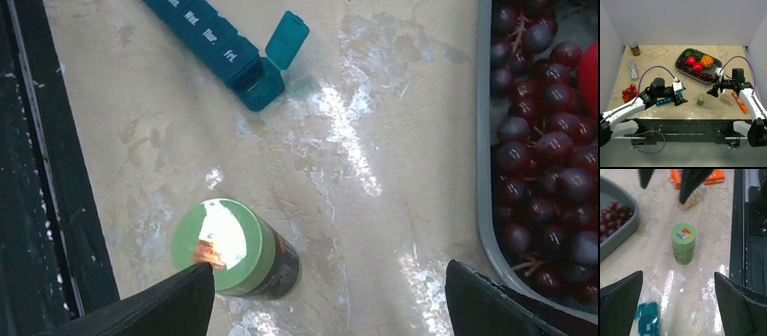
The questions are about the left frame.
Input: Distance from the jaw tips to the blue pill box at [198, 20] along the approach axis (m)?
Output: About 0.271 meters.
Input: Can you confirm the jaws are lined up with the raised lid at [286, 35] to within 0.02 meters?
Output: No.
Input: Does the blue pill box at [198, 20] lie left or right of the jaws?
Output: Left.
Input: Give the along-axis distance from the fingertip plane to the raised lid at [286, 35]. (in m)
Output: About 0.233 meters.
